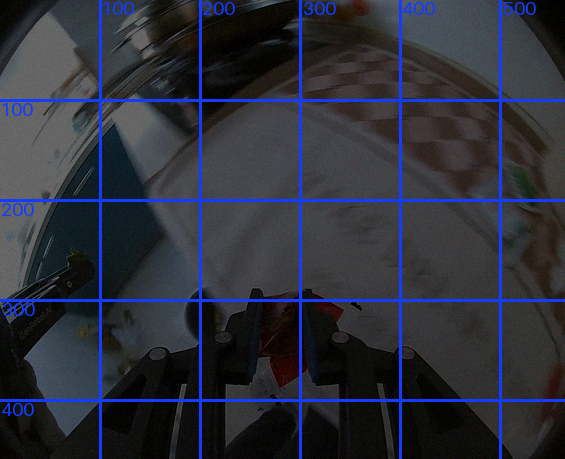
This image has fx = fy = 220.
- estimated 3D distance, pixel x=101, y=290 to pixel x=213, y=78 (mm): 1415
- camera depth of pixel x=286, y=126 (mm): 249
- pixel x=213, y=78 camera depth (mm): 351
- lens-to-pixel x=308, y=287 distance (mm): 179
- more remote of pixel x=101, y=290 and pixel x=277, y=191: pixel x=101, y=290
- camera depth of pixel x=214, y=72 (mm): 334
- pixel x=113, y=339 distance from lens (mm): 974
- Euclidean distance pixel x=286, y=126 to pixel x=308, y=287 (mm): 196
